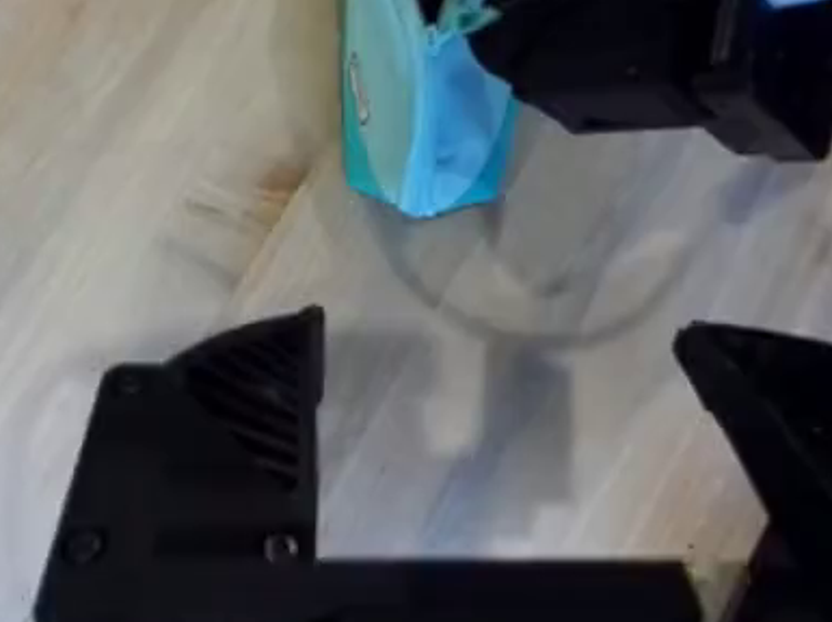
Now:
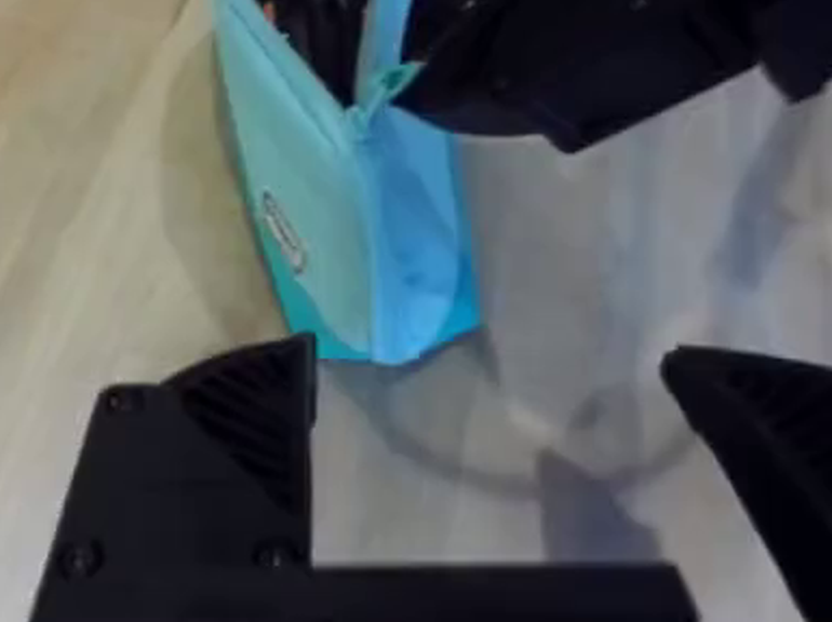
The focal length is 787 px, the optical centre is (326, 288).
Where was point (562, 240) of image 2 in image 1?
[594, 140]
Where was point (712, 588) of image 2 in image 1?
[594, 433]
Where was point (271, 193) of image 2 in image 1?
[357, 55]
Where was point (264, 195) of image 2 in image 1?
[352, 54]
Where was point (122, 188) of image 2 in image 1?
[242, 1]
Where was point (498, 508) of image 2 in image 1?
[460, 336]
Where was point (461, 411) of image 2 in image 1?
[458, 259]
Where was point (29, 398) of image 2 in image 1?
[139, 162]
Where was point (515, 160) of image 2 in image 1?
hidden
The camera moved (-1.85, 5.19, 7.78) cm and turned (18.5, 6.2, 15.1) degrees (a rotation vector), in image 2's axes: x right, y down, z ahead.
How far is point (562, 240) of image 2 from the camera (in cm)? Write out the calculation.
Match in image 1: (594, 140)
Lens distortion: small
Corrected for the turn = (594, 140) rotated by (-18.5, -6.2, -15.1) degrees = (486, 343)
Shift in y = 343 - 240 = 103 px
Pixels from centre = 343 - 288 = 55 px
Depth = (focal length * move down - pixels from centre * move ahead) / shift = (787 * 5.19 - 55 * 7.78) / 103 = (4084.53 - 427.9) / 103 = 3656.63 / 103 = 35.5 cm
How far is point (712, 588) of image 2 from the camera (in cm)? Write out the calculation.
Match in image 1: (594, 433)
Lens distortion: small
Corrected for the turn = (594, 433) rotated by (-18.5, -6.2, -15.1) degrees = (590, 636)
Shift in x = 590 - 712 = -122 px
Pixels from centre = 590 - 326 = 264 px
Depth = (focal length * move right - pixels from centre * move ahead) / shift = (787 * (-1.85) - 264 * 7.78) / (-122) = (-1455.95 - 2053.92) / (-122) = -3509.87 / (-122) = 28.8 cm
